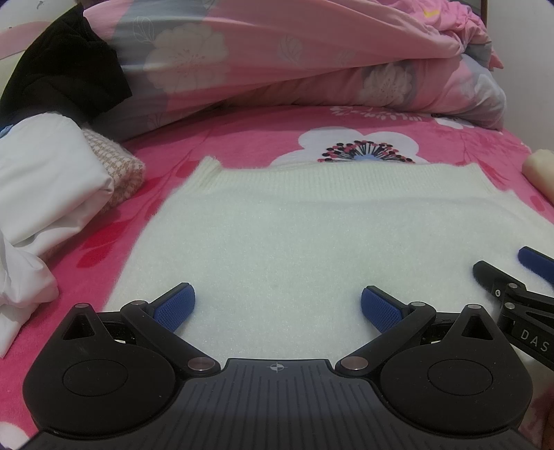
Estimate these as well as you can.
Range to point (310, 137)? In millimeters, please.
Roughly 371 mm.
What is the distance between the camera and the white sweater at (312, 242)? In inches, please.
Roughly 6.6 in.
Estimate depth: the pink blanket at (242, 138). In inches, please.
Roughly 14.5 in.
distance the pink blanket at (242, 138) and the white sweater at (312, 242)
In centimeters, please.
Roughly 25.6 cm.
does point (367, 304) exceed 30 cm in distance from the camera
No.
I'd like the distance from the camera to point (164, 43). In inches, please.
Roughly 10.5 in.
